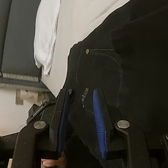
Input: Which is nearest the camera out of the point at (147, 147) and the point at (31, 15)?
Options: the point at (147, 147) | the point at (31, 15)
Output: the point at (147, 147)
Input: What's the distance to the point at (17, 16) from the camera position?
Options: 1.55 meters | 1.04 meters
Output: 1.55 meters
Input: I'm trying to tell which is farther from the camera, the point at (2, 15) or the point at (7, 100).
Options: the point at (7, 100) | the point at (2, 15)
Output: the point at (7, 100)
Input: In the actual world, the point at (2, 15) is how far from the point at (31, 15)?
Options: 0.21 meters | 0.13 meters | 0.34 meters
Output: 0.34 meters
Input: depth check: the point at (54, 137) beyond the point at (22, 41)?
Options: No | Yes
Output: No
